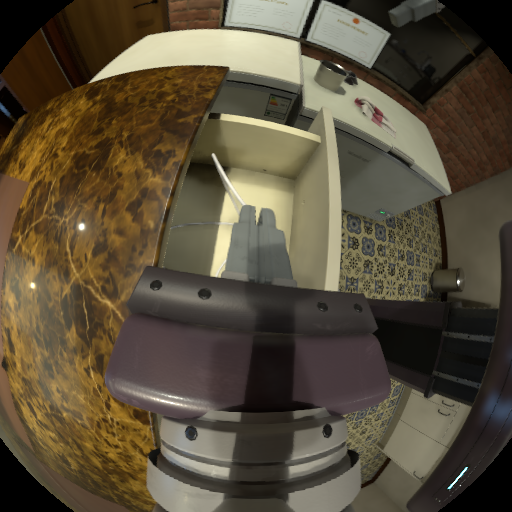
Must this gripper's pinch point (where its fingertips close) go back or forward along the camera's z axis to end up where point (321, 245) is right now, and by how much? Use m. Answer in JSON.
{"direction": "forward", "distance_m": 0.065}

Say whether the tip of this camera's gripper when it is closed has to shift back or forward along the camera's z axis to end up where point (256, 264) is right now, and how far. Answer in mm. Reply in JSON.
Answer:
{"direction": "back", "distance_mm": 58}

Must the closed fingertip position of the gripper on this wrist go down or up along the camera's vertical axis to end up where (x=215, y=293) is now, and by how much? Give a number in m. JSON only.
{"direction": "down", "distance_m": 0.040}

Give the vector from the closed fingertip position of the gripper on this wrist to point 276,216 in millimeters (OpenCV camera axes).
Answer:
(39, -46, 195)

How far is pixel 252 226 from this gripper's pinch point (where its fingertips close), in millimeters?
34

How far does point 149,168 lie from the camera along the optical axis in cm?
15.1

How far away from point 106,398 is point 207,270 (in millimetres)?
247

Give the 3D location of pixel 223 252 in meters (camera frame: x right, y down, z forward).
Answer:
(-0.056, -0.006, 0.321)

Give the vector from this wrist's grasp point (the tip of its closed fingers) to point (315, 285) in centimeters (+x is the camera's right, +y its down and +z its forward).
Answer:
(7.1, 6.3, 6.4)

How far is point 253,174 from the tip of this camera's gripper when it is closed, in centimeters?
24.0

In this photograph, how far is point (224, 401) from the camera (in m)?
0.036

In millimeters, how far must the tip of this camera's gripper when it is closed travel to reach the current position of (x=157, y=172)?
107

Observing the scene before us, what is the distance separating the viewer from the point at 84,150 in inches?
5.48

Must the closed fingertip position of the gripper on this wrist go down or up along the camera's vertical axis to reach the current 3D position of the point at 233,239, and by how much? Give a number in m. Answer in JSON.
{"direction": "down", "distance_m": 0.019}

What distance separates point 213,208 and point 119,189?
0.640 feet

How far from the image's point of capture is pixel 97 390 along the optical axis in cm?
11.0

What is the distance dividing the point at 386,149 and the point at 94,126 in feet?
2.982

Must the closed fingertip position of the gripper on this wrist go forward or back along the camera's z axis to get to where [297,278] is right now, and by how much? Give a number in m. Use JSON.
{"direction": "forward", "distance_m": 0.127}

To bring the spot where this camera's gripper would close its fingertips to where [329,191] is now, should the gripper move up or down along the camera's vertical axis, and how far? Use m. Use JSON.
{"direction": "up", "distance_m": 0.051}

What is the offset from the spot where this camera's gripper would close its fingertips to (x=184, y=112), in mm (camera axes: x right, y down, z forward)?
(-83, -140, 14)
